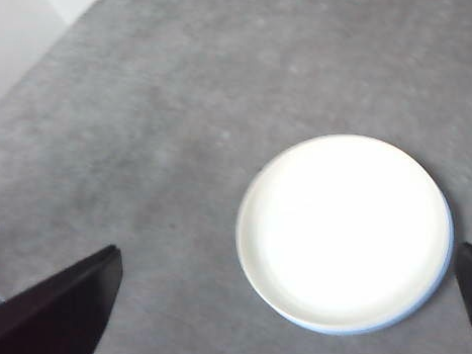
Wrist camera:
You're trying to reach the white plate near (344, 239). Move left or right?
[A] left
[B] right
B
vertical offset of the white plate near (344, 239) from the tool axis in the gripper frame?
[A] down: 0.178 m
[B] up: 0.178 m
A
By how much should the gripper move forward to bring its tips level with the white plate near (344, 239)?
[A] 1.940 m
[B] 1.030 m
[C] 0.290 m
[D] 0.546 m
C
